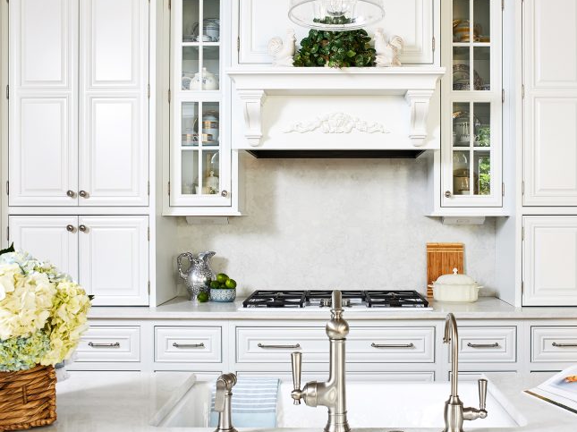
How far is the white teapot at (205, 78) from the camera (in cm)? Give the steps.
Edge pixels: (189, 83), (218, 83)
True size ≈ 15.3 cm
Apparent size = 218 − 189 = 29 px
Focal length ≈ 590 px
Distance = focal length × true size ÷ apparent size = 590 × 15.3 ÷ 29 = 311.3 cm
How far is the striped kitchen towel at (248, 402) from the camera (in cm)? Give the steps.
Edge pixels: (210, 402), (278, 402)
True size ≈ 19.4 cm
Apparent size = 278 − 210 = 68 px
Distance = focal length × true size ÷ apparent size = 590 × 19.4 ÷ 68 = 168.3 cm
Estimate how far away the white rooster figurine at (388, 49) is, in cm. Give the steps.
Edge pixels: (380, 27), (380, 66)
True size ≈ 19.3 cm
Apparent size = 66 − 27 = 39 px
Distance = focal length × true size ÷ apparent size = 590 × 19.3 ÷ 39 = 292.0 cm
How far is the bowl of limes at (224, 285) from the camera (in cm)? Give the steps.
Edge pixels: (223, 272), (223, 302)
True size ≈ 15.8 cm
Apparent size = 302 − 272 = 30 px
Distance = focal length × true size ÷ apparent size = 590 × 15.8 ÷ 30 = 310.7 cm
